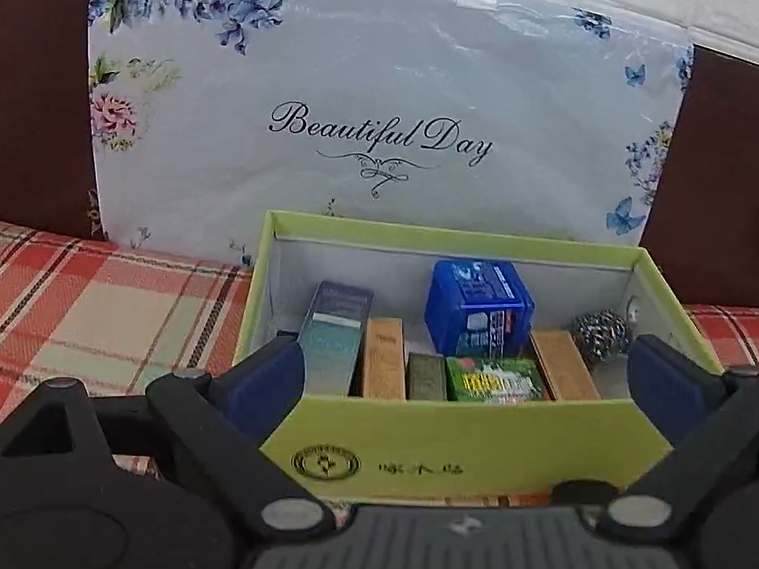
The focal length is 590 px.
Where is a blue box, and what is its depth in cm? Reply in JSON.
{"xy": [480, 308], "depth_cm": 36.2}
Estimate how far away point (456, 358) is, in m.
0.360
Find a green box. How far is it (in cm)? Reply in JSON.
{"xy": [347, 447], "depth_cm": 27.2}
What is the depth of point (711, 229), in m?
0.524
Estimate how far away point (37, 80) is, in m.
0.386
